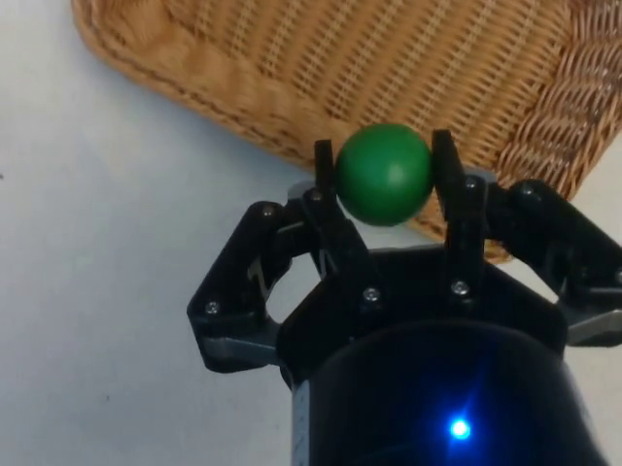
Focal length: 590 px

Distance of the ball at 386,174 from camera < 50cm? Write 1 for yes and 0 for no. 1
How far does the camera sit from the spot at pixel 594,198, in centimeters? 42.7cm
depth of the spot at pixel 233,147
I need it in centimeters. 39.3cm
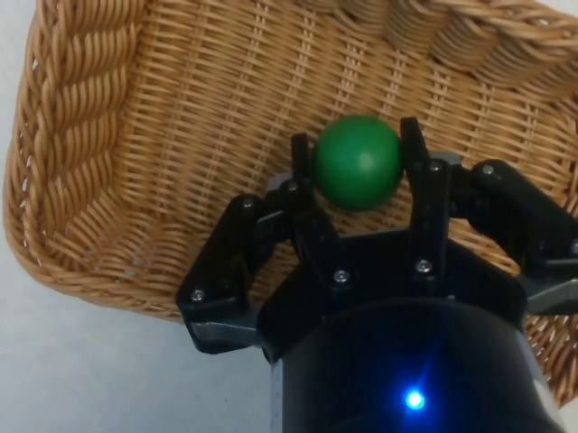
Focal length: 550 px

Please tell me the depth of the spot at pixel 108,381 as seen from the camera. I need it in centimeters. 35.8cm
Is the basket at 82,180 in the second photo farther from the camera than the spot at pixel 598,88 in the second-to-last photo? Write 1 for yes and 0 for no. 0
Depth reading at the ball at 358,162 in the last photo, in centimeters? 21.3cm
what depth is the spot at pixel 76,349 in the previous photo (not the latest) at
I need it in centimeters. 44.9cm
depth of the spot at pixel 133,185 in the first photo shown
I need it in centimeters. 40.0cm
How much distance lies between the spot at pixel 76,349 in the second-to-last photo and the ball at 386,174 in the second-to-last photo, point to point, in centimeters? 33.6cm
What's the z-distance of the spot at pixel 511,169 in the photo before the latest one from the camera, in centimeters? 39.4cm
